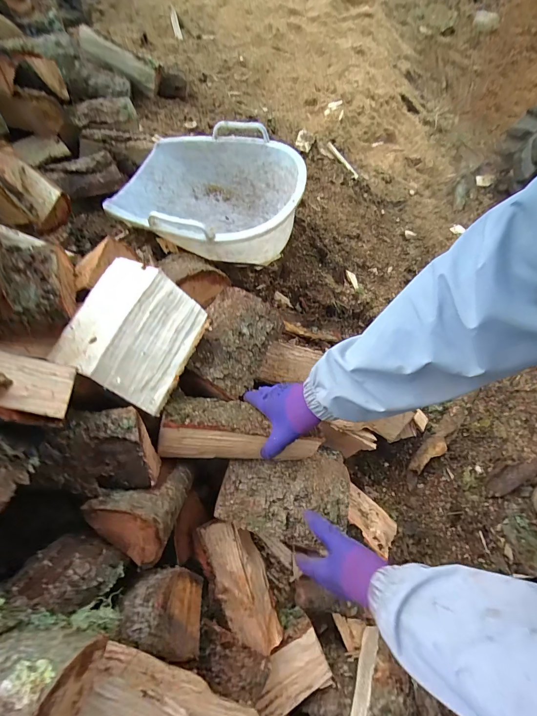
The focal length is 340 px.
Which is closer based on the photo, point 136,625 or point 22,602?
point 22,602

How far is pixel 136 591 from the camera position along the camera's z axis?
0.435 m

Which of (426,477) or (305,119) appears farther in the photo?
(305,119)

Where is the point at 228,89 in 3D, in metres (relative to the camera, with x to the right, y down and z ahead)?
(-0.164, -1.103, 1.410)

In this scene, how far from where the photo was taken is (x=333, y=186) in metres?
1.248

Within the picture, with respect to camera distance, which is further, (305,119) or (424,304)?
(305,119)

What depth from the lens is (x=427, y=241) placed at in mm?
1347

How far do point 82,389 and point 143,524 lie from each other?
0.195m

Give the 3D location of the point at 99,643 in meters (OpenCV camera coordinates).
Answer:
(-0.139, 0.235, 0.282)

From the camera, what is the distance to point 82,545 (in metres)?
0.421

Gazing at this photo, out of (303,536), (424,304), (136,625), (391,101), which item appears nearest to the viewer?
(424,304)

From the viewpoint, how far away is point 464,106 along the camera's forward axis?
182.4 centimetres

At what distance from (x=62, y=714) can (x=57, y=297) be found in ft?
1.349

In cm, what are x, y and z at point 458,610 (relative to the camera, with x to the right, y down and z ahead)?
(17.4, 23.2, 31.5)

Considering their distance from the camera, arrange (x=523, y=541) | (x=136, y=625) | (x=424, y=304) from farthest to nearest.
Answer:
1. (x=523, y=541)
2. (x=136, y=625)
3. (x=424, y=304)

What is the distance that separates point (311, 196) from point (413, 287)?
2.996 feet

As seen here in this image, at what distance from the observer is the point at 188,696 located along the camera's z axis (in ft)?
1.228

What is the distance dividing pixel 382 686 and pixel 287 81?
2.017 m

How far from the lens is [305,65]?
1.565m

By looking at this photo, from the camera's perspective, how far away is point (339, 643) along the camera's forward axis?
2.181ft

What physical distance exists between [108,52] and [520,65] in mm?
2178

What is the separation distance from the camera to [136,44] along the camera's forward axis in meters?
1.393

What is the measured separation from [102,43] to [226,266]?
89.7 centimetres
